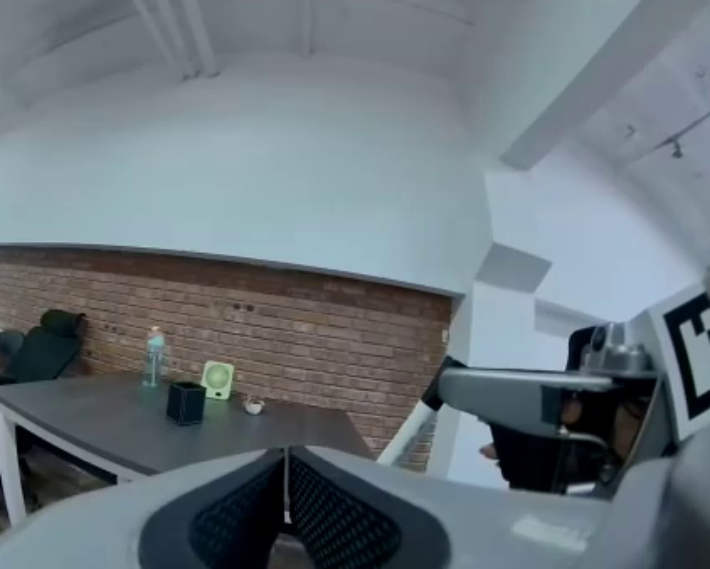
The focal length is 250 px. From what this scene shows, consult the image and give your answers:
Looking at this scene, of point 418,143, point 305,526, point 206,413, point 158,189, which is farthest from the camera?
point 418,143

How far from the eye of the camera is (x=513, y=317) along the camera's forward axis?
131.5cm

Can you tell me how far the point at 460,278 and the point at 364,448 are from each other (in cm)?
97.9

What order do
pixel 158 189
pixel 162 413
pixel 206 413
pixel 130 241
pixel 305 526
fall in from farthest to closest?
1. pixel 158 189
2. pixel 130 241
3. pixel 206 413
4. pixel 162 413
5. pixel 305 526

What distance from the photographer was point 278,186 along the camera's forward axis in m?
1.274

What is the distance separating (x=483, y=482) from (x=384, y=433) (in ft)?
1.974

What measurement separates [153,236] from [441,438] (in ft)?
6.177

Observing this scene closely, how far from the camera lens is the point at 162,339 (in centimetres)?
92.1

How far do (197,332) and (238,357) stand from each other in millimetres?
265

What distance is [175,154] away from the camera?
47.84 inches

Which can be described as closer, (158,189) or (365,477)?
(365,477)

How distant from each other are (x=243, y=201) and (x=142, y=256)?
71.0 centimetres

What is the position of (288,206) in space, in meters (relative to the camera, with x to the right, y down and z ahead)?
(-0.325, -0.407, 1.256)

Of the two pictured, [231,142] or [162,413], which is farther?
[231,142]

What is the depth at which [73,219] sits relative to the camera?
0.990 m

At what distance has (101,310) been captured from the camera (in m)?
1.038

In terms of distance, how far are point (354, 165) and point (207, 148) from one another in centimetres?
84.9

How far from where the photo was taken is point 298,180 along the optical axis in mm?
1302

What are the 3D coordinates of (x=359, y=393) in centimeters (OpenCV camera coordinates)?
(3.7, 55.5, 124.3)

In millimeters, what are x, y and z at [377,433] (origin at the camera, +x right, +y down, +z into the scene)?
(148, 771, 1211)

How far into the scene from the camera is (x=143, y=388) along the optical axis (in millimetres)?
788

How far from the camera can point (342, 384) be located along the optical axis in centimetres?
123.6

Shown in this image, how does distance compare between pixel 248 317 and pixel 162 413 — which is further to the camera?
pixel 248 317
